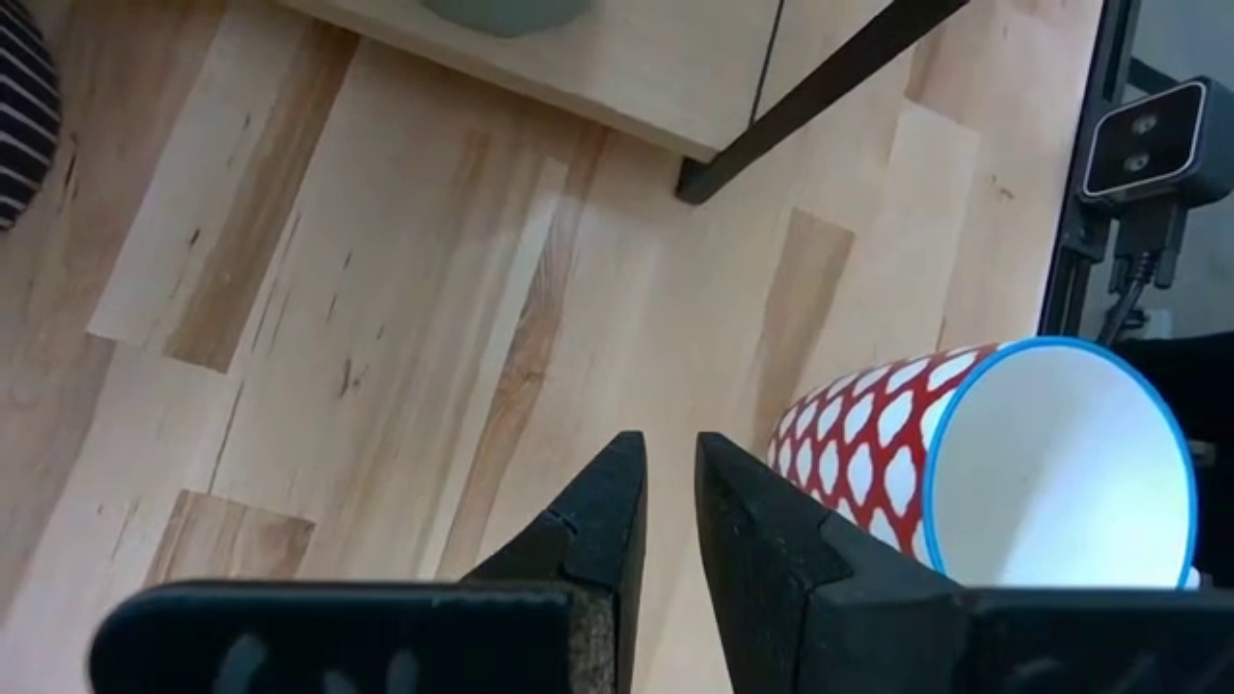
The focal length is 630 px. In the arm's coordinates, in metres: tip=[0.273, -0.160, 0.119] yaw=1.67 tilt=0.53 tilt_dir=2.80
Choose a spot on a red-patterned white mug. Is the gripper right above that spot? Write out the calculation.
Red-patterned white mug: at (995, 453)
Going straight down, the gripper lands at: (566, 446)
Gap right in the image: about 0.134 m
Gap up in the image: about -0.003 m
Image right, in the arm's axes = (cos(yaw), sin(yaw)) = (cos(1.67), sin(1.67)) = (-0.099, 0.995)
Image up, in the arm's axes = (-sin(yaw), cos(yaw)) = (-0.995, -0.099)
Move = gap right * image right + gap up * image up = 0.134 * (-0.099, 0.995) + (-0.003) * (-0.995, -0.099) = (-0.010, 0.134) m
Goal = tip + move = (0.273, -0.160) + (-0.010, 0.134) = (0.263, -0.026) m
Length of the move = sqrt((-0.010)^2 + 0.134^2) = 0.134 m
Lined up (within 0.02 m)? 0.134 >= 0.02, so no
